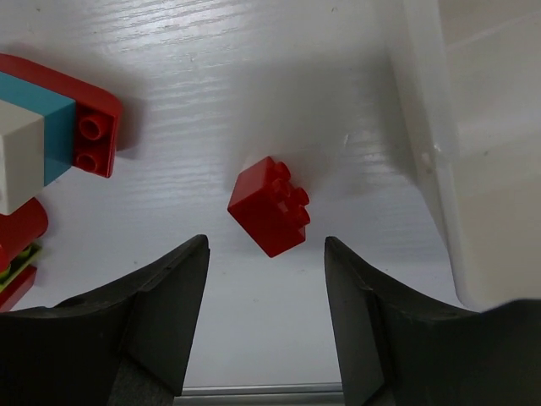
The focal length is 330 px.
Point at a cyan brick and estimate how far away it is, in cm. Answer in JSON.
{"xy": [57, 107], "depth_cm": 12.0}
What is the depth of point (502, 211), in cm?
16.1
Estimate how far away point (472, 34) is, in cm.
12.2
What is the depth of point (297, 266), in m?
0.19
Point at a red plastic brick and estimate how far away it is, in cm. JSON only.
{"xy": [265, 203], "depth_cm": 13.5}
